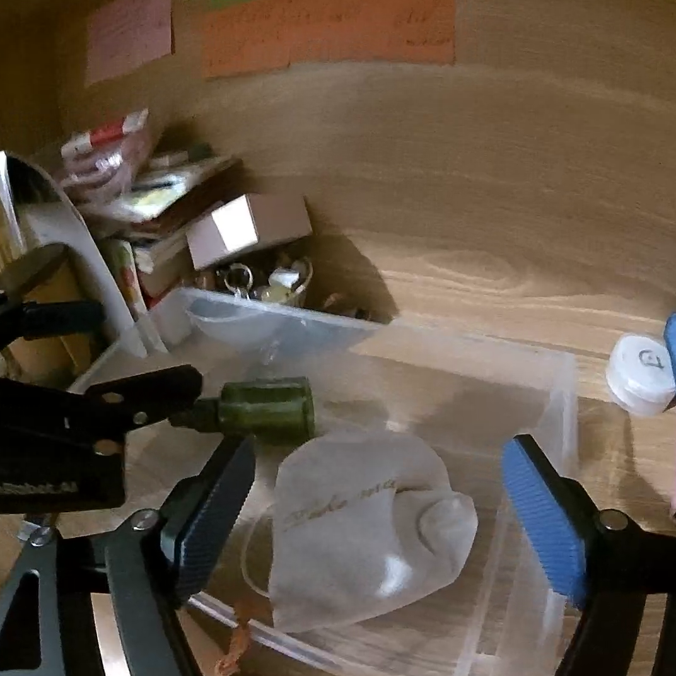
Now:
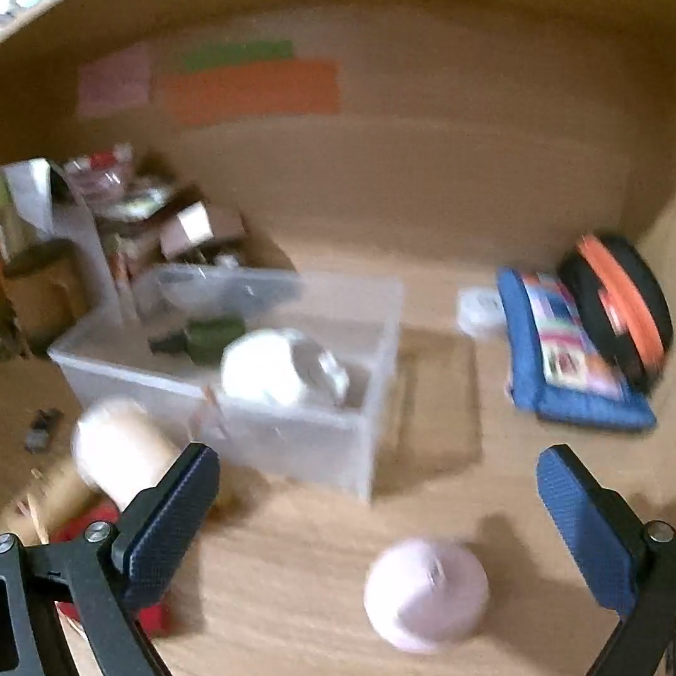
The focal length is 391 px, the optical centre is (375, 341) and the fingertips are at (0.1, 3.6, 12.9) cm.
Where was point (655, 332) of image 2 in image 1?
out of view
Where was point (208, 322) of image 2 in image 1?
[255, 383]
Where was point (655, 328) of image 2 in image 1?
out of view
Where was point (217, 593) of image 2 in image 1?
out of view
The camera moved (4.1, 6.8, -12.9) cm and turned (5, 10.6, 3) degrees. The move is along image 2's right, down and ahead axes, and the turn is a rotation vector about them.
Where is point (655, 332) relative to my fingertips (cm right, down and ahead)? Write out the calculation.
Match in image 1: out of view, so can't triangulate
Estimated depth: about 23.8 cm
Right of the camera: about 21.0 cm
Down from the camera: about -0.7 cm
From the fingertips = (right, down, depth) - fingertips = (21.0, -0.7, 23.8) - (0.1, 3.6, 12.9) = (20.9, -4.3, 10.9) cm
Would the fingertips close on that exact spot? no
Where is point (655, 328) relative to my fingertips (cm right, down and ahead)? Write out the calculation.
Match in image 1: out of view, so can't triangulate
Estimated depth: about 23.7 cm
Right of the camera: about 21.0 cm
Down from the camera: about -1.0 cm
From the fingertips = (right, down, depth) - fingertips = (21.0, -1.0, 23.7) - (0.1, 3.6, 12.9) = (20.9, -4.6, 10.8) cm
Would the fingertips close on that exact spot? no
